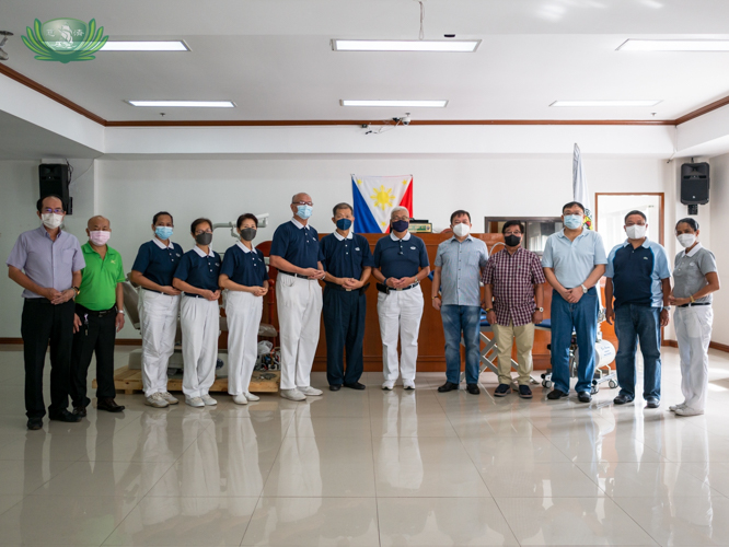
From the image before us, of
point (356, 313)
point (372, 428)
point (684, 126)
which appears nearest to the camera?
point (372, 428)

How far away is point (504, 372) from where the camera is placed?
515cm

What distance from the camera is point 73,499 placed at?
8.97ft

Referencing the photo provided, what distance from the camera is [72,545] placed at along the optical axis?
2271 millimetres

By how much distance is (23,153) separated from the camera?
325 inches

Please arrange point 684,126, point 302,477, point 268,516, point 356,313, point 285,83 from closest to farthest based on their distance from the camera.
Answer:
point 268,516 → point 302,477 → point 356,313 → point 285,83 → point 684,126

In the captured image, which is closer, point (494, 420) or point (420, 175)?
point (494, 420)

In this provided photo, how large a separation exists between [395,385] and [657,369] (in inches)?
94.5

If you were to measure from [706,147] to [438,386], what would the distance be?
563 centimetres

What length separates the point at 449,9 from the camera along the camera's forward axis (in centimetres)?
385

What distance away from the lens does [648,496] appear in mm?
2775

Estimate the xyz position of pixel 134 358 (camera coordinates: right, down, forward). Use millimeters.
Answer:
(-2289, 843, 5418)

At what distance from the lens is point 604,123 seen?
8.27 metres

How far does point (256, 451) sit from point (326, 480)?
0.69 m

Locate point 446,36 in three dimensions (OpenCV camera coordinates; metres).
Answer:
(0.75, -2.18, 5.02)

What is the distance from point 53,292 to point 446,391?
3459mm

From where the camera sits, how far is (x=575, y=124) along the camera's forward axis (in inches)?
327

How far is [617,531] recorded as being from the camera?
7.85 feet

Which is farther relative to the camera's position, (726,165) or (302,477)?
(726,165)

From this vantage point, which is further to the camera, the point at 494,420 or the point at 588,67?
the point at 588,67

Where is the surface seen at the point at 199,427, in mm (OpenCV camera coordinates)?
(-1218, 1137, 4031)

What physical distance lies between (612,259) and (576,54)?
2301 millimetres

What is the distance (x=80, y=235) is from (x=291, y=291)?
543 cm
